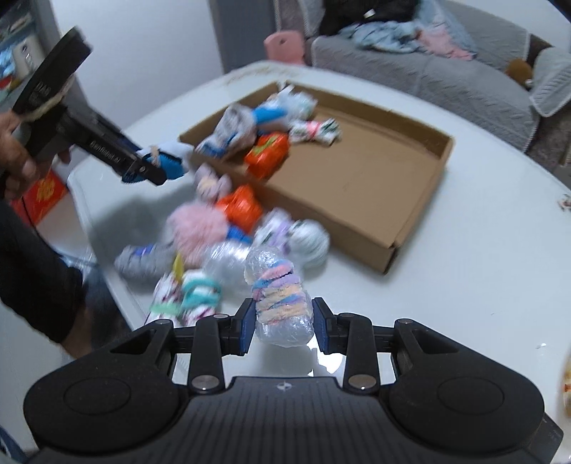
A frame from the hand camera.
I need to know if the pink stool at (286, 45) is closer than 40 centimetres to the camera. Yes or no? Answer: No.
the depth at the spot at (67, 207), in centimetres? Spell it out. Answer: One hundred forty-three centimetres.
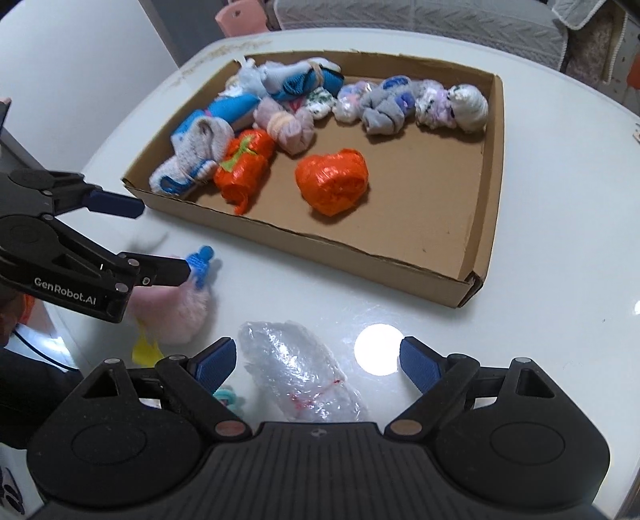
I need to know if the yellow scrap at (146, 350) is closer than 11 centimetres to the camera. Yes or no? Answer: No.
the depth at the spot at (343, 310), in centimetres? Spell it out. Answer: Twenty centimetres.
